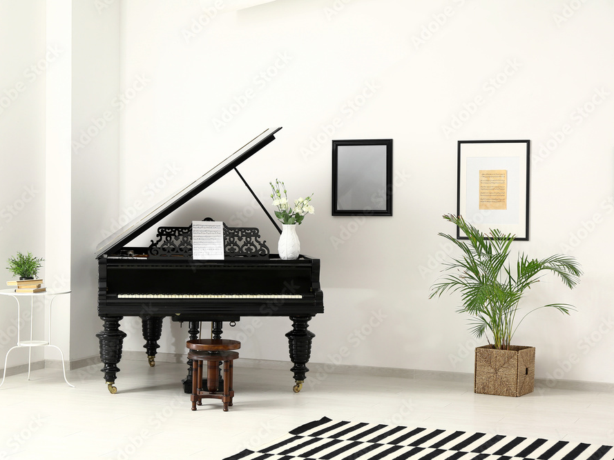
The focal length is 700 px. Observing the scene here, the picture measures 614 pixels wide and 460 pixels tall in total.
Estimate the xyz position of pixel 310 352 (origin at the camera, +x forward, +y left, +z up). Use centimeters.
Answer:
(550, -3, -97)

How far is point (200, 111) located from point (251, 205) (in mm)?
1021

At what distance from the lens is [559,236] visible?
562cm

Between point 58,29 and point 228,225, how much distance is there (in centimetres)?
234

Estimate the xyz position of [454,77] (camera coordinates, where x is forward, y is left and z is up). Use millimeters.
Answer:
(5832, -1227, 1273)

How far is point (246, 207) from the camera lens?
250 inches

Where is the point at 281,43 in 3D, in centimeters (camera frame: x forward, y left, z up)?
(627, 23, 168)

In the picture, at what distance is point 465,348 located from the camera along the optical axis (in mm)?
5830

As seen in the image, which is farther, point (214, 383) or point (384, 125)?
point (384, 125)

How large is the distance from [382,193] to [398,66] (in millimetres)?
1091

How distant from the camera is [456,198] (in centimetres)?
584

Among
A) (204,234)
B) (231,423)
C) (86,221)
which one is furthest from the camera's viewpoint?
(86,221)

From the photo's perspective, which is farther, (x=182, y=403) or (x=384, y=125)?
(x=384, y=125)

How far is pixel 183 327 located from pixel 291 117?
222 centimetres

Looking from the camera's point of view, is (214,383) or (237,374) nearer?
(214,383)

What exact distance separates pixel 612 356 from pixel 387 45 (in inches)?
123

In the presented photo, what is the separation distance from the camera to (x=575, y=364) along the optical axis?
559 cm

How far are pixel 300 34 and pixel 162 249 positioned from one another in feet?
7.75

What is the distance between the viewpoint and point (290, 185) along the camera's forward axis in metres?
6.22

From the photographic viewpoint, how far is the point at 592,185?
5.55m

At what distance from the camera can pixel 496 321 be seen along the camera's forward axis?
541cm

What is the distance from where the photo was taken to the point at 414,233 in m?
5.94

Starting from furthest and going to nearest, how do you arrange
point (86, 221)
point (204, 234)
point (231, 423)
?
point (86, 221)
point (204, 234)
point (231, 423)
